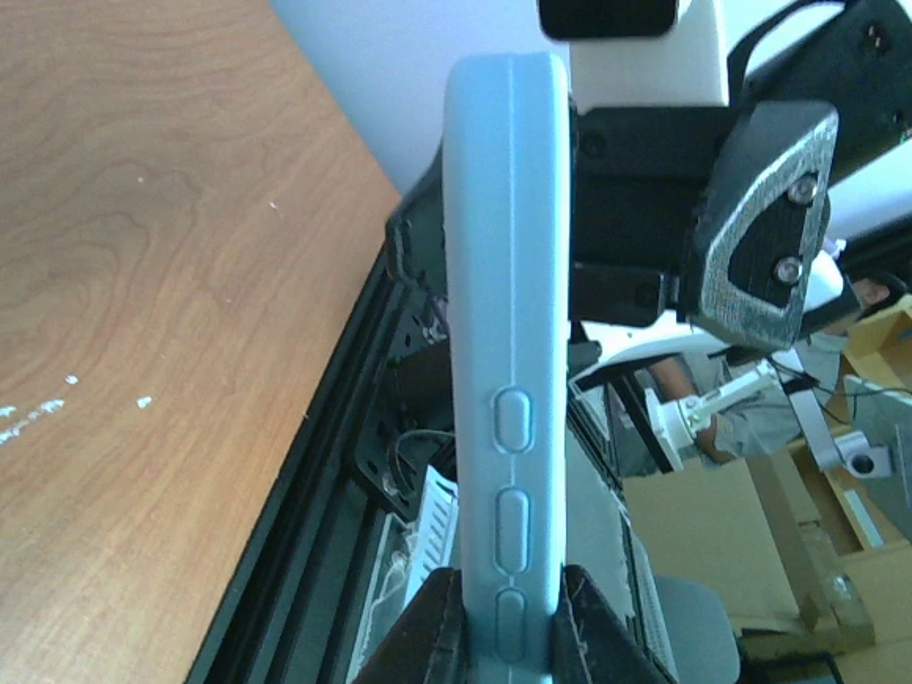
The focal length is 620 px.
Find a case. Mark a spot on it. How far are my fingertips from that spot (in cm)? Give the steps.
Where the fingertips would meet: at (506, 604), depth ≈ 9.5 cm
Case: at (503, 283), depth ≈ 6.3 cm
Forward = object depth - fingertip depth = 6.3 - 9.5 = -3.2 cm
Right of the fingertips ≈ -0.1 cm
Down from the fingertips ≈ -4.5 cm
Distance = √(forward² + right² + down²) = √((-3.2)² + (-0.1)² + (-4.5)²) = 5.5 cm
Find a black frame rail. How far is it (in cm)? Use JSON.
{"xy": [316, 521], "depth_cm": 34.3}
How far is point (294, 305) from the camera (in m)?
0.412
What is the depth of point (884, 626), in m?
2.996
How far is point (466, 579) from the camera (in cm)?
7.6
